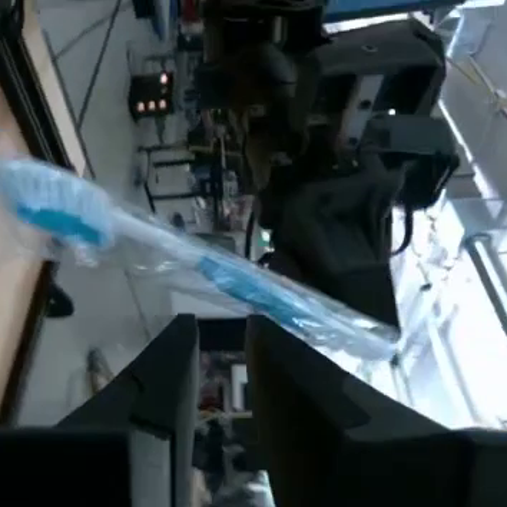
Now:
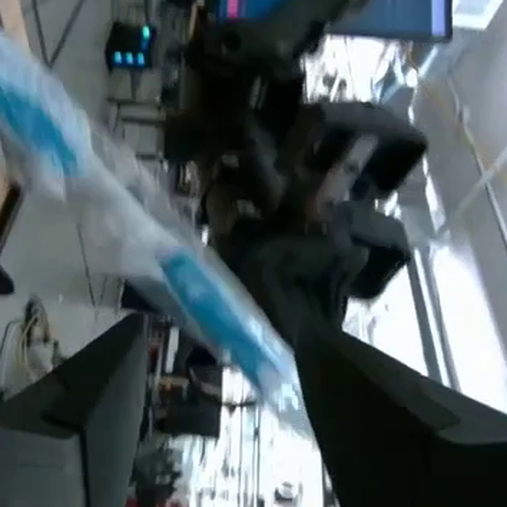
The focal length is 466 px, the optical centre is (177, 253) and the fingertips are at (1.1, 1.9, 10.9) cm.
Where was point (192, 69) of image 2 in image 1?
[212, 25]
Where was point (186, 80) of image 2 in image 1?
[203, 34]
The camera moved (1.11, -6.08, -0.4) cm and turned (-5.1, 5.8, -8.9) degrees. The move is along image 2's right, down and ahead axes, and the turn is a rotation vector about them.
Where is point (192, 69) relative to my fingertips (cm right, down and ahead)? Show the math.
Match in image 1: (212, 25)
Lens distortion: small
Corrected for the turn = (212, 25) rotated by (5.1, -5.8, 8.9) degrees = (205, -22)
Disparity in y = -22 - 69 = -91 px
Pixels from centre = -22 - 253 = -275 px
Depth = (focal length * move down - pixels from centre * move ahead) / disparity = (466 * (-6.08) - (-275) * (-0.4)) / (-91) = (-2833.28 - 110) / (-91) = -2943.28 / (-91) = 32.3 cm
Right of the camera = (x - centre x) * depth / focal length = (192 - 177) * 32.3 / 466 = 1.0 cm
Down from the camera = (y - centre y) * depth / focal length = (69 - 253) * 32.3 / 466 = -12.8 cm
Offset = (right, down, depth) - fingertips = (1.0, -12.8, 32.3) - (1.1, 1.9, 10.9) = (-0.1, -14.7, 21.4) cm
Between the fingers? no
